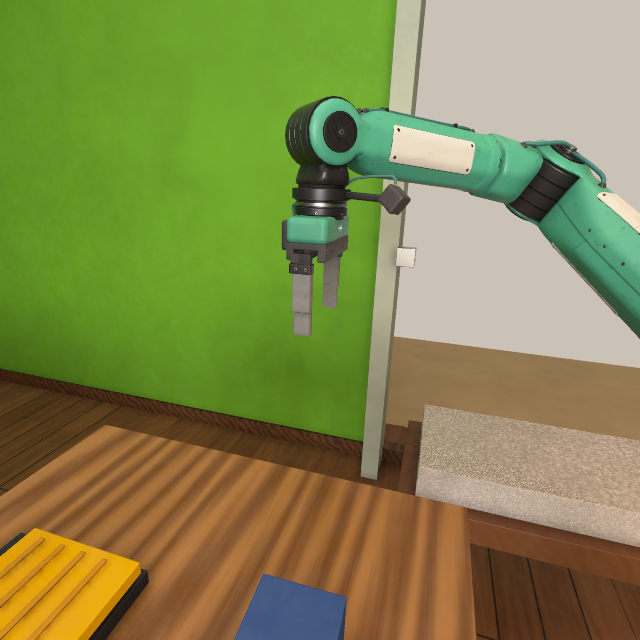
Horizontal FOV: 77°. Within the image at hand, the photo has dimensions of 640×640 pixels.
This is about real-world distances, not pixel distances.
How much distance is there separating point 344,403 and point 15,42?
7.941 feet

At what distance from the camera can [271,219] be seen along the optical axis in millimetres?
1861

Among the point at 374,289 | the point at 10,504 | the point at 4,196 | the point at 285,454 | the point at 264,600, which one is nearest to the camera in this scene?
the point at 264,600

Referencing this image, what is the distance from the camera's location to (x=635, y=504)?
100.3 centimetres

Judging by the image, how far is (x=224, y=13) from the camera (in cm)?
165.4

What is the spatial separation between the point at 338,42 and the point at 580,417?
249.4cm

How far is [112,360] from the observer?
2.416 meters

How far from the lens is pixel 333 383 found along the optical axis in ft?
6.649

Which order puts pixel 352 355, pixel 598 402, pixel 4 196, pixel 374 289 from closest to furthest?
pixel 374 289
pixel 352 355
pixel 4 196
pixel 598 402

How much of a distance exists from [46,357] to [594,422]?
11.398ft

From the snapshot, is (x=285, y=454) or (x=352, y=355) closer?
(x=352, y=355)

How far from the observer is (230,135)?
70.82 inches

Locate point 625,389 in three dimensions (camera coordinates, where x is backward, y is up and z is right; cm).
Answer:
(-289.1, -50.3, 221.0)

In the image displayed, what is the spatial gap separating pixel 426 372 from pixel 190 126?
2267 mm

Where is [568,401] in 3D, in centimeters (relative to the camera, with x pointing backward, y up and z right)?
(-269.8, -55.0, 167.8)

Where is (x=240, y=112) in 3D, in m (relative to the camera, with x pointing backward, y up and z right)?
(-1.756, 0.911, -0.349)

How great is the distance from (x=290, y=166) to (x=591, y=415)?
2.383m

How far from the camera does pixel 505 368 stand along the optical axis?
317.1cm

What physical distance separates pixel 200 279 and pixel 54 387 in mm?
1397

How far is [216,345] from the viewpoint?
2164 millimetres

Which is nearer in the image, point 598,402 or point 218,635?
point 218,635

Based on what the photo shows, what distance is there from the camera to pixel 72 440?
2.140 metres

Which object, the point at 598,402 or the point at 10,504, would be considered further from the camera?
the point at 598,402
